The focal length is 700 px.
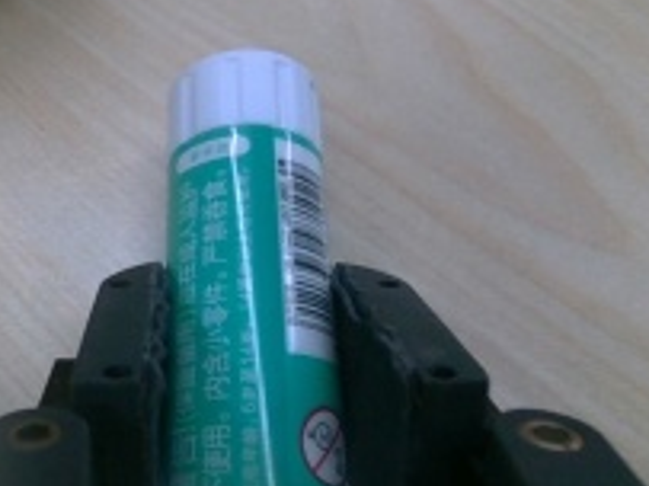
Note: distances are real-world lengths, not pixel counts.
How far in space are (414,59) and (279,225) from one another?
0.070 meters

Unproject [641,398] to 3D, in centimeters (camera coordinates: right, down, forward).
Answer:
(5.1, 2.6, 12.5)

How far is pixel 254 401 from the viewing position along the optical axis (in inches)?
3.20

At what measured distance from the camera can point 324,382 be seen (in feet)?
0.285

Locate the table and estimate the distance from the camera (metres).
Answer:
(634, 107), 0.151 metres

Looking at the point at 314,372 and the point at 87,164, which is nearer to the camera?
the point at 314,372

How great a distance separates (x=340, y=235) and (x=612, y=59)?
0.229 feet

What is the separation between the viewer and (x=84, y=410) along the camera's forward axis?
0.067 meters

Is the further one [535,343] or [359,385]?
[535,343]

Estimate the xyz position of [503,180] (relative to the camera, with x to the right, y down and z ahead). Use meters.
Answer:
(0.032, -0.011, 0.139)

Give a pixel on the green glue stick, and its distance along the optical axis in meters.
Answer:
(254,378), 0.082 meters

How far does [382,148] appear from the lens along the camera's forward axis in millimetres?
138

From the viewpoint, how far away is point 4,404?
0.105 meters

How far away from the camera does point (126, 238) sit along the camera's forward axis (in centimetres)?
12.1

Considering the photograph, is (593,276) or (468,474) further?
(593,276)

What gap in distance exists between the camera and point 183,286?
9.0 cm

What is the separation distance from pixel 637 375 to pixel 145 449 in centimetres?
9.0

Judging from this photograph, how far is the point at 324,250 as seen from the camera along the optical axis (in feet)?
0.321

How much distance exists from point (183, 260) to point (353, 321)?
24mm
